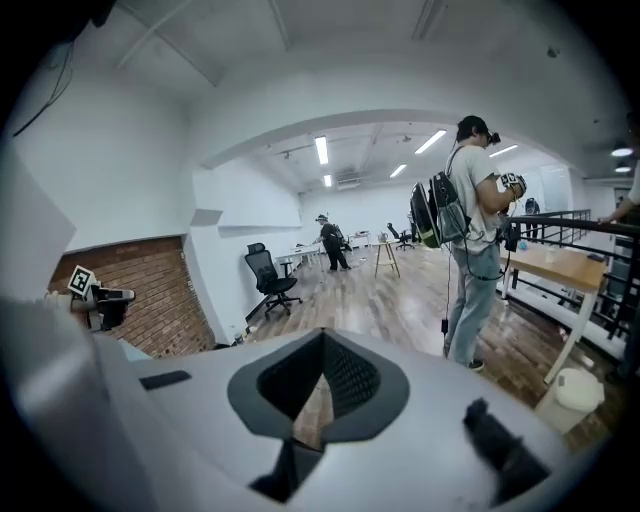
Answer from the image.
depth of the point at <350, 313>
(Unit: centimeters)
202 cm
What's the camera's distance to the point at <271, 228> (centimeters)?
379 cm
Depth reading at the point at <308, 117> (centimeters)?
109 cm
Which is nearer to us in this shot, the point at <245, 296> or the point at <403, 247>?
The point at <245, 296>
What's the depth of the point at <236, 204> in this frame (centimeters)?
221 cm
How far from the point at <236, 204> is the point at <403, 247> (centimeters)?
552 cm
